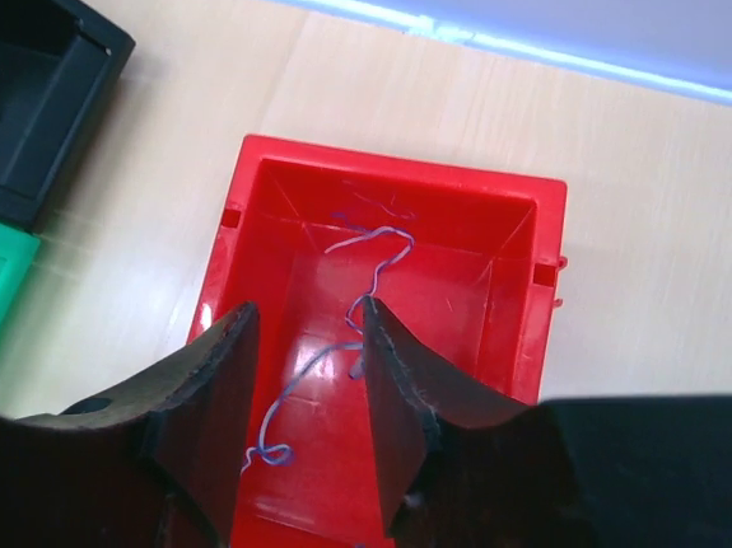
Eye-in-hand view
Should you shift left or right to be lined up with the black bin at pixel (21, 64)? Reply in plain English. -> Looks like left.
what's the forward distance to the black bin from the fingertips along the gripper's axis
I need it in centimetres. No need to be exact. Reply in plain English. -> 21 centimetres more.
